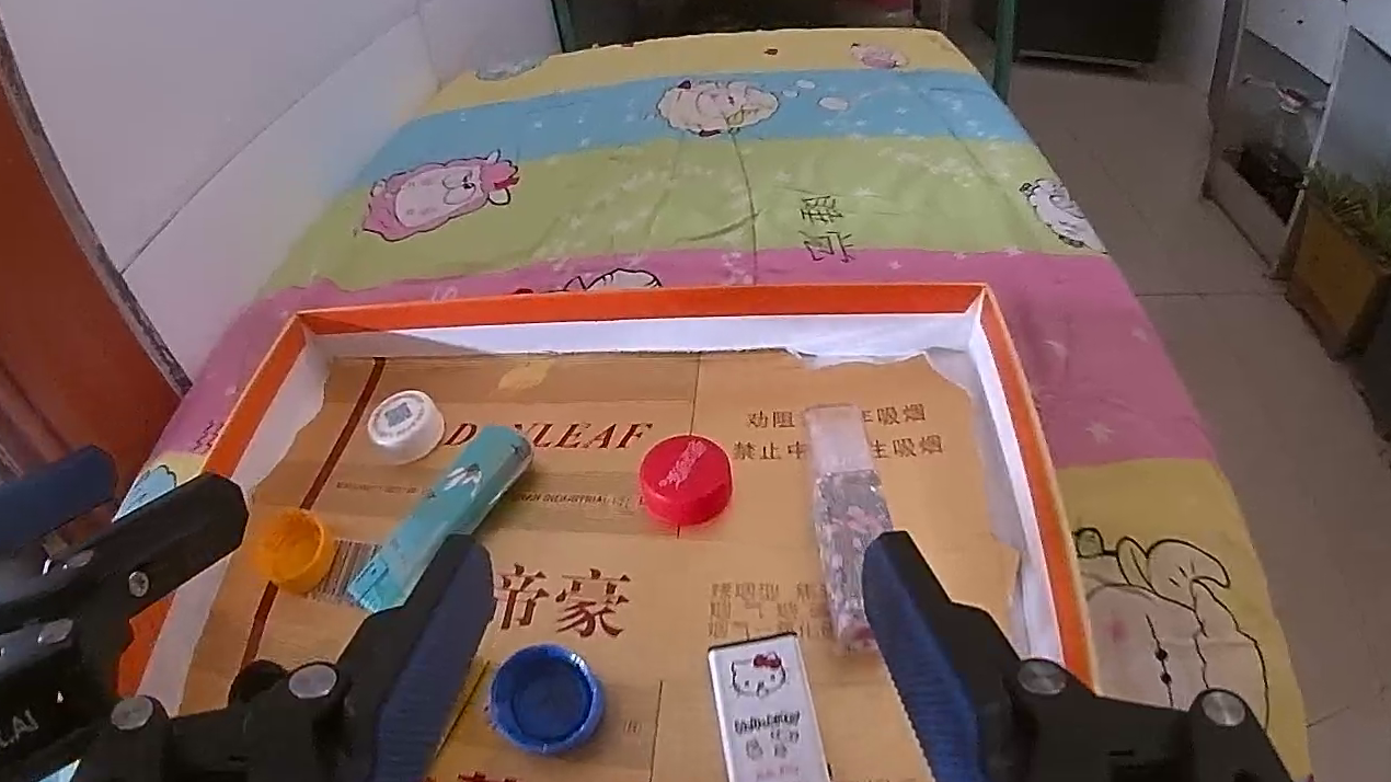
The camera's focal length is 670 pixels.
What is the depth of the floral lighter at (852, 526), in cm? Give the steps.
Real size: about 2.2 cm
Edges: (815, 532), (891, 520)
Apparent size = sqrt((891 - 815)^2 + (532 - 520)^2) = 77 px
Depth = focal length * real size / apparent size = 670 * 2.2 / 77 = 19.1 cm
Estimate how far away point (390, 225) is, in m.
0.393
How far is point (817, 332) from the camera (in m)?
0.255
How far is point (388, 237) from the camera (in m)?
0.383
